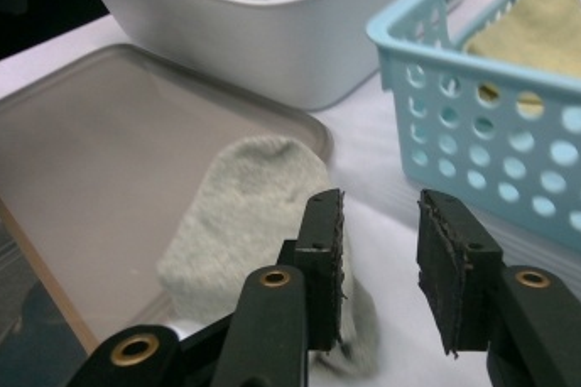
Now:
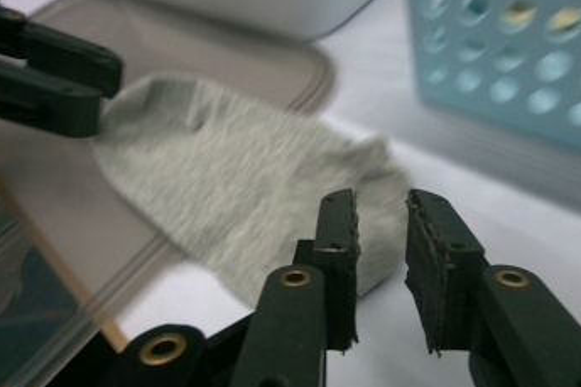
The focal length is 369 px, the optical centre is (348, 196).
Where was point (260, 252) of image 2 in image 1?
hidden
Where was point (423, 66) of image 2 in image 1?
[410, 151]
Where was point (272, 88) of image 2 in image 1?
hidden
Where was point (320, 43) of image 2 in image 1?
[321, 115]
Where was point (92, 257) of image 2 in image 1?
[101, 308]
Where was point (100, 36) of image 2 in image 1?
[120, 92]
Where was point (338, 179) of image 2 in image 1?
hidden
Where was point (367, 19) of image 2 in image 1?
[364, 96]
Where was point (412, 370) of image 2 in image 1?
out of view
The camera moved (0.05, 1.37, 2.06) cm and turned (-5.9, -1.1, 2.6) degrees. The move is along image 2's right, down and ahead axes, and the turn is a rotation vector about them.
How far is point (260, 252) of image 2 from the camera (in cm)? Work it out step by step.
In image 1: hidden, so can't triangulate
Depth by eye ≈ 12.5 cm
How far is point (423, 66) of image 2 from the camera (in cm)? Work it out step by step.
In image 1: (410, 151)
Lens distortion: small
Without the rotation = (410, 151) rotated by (5.9, 1.1, -2.6) degrees = (416, 109)
Parallax in y = 109 - 66 = 43 px
Pixels from centre = 109 - 196 = -87 px
Depth = (focal length · move down - pixels from centre · move ahead) / parallax = (369 · 1.37 - (-87) · 2.06) / 43 = (505.53 - (-179.22)) / 43 = 684.75 / 43 = 15.9 cm
